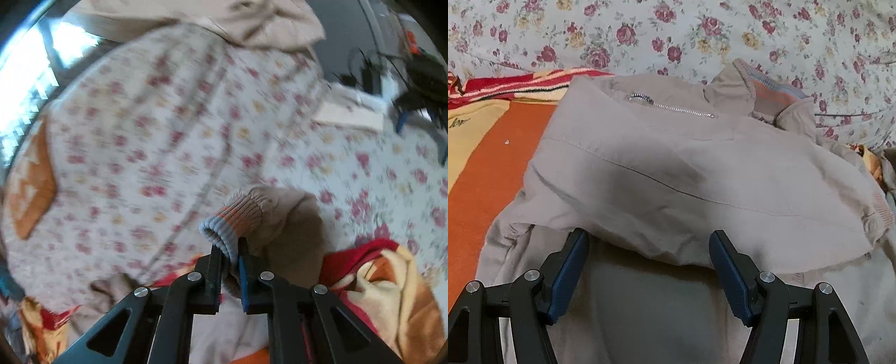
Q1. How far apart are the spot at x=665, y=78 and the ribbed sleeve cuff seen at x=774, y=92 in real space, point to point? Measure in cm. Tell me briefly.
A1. ~15 centimeters

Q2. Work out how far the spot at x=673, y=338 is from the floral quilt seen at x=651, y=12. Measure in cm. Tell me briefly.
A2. About 33 centimeters apart.

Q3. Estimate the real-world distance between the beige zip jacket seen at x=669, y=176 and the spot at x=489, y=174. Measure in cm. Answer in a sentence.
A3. That's roughly 16 centimeters.

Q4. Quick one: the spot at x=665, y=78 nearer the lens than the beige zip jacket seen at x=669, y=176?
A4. No

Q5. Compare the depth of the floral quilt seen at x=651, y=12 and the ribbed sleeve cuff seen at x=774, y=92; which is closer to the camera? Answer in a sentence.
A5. The nearer one is the floral quilt.

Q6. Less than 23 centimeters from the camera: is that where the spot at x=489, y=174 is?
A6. Yes

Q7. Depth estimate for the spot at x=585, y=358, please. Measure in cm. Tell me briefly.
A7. Approximately 8 centimeters.

